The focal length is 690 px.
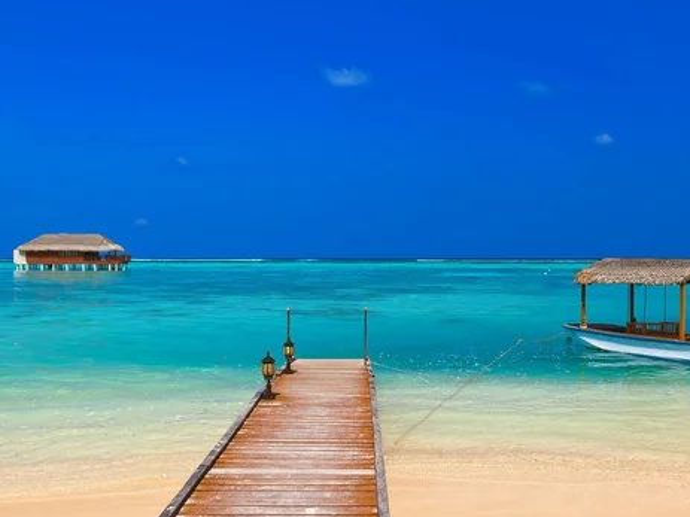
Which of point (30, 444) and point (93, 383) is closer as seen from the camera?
point (30, 444)

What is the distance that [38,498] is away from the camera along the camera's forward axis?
8.93m

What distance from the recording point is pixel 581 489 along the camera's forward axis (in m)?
8.97

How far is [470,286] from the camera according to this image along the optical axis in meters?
63.3

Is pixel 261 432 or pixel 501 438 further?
pixel 501 438

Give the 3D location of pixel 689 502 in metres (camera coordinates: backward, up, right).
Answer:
(-8.48, -3.08, 4.33)

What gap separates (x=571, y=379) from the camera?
56.7 feet

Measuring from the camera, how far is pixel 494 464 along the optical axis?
1021 cm

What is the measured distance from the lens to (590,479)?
9.45 meters

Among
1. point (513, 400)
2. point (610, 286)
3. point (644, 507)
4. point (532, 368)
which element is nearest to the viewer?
point (644, 507)

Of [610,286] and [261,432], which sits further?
[610,286]

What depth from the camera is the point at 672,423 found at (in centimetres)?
1259

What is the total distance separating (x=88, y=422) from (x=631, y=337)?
1534 cm

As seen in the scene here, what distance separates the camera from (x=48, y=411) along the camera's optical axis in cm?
1361

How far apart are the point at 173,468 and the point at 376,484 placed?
410cm

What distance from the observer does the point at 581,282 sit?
21.7 meters

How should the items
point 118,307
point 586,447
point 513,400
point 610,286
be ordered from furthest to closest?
point 610,286
point 118,307
point 513,400
point 586,447

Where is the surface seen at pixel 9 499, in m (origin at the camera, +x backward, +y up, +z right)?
(-8.88, -3.10, -4.30)

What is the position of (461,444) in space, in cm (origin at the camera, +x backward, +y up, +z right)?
(-1135, -311, 194)

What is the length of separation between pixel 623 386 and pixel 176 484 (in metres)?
11.3

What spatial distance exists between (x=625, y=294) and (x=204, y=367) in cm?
5005

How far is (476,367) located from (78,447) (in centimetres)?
1138

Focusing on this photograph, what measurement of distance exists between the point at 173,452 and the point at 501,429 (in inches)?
224
